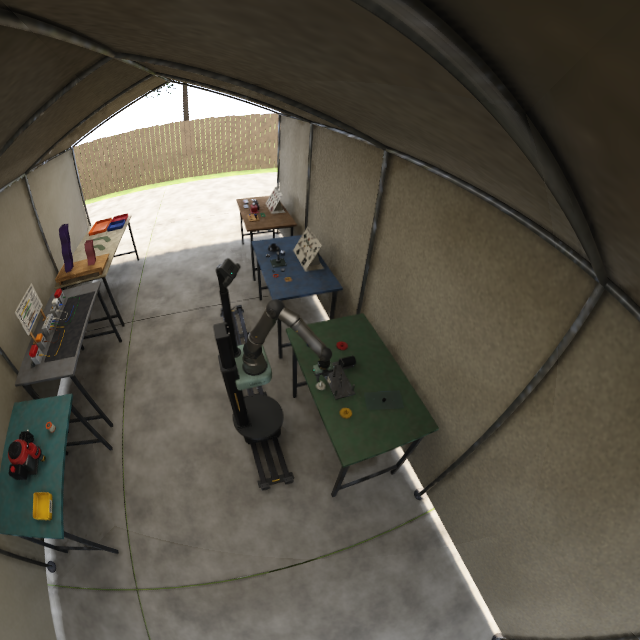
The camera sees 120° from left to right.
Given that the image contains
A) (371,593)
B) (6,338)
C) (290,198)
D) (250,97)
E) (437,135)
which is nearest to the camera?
(437,135)

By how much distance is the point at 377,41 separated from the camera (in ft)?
0.869

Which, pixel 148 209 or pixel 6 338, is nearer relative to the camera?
pixel 6 338

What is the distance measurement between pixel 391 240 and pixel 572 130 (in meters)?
1.856

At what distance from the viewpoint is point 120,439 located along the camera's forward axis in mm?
2212

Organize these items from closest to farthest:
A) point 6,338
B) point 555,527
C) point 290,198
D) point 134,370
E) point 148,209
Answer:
point 555,527, point 6,338, point 134,370, point 290,198, point 148,209

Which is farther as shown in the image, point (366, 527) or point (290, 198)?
point (290, 198)

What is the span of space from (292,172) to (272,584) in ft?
14.746

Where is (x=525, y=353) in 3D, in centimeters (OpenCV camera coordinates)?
(90.5, 14.8, 112.5)

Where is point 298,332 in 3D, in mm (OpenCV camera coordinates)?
(-112, 65, 1577)

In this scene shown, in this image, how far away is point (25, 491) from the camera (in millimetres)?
1033

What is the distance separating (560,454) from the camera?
943 millimetres

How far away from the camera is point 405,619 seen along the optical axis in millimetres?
1335

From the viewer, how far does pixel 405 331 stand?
2061 millimetres

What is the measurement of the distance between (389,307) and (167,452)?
2.196 metres

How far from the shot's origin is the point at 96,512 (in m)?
1.665

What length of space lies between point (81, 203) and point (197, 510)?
14.805ft

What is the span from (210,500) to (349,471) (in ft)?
3.740

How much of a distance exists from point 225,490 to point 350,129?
8.808ft

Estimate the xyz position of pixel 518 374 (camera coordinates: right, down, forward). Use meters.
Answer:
(0.909, 0.250, 1.175)

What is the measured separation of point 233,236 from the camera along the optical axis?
5.063 metres

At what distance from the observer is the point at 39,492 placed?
1043 mm
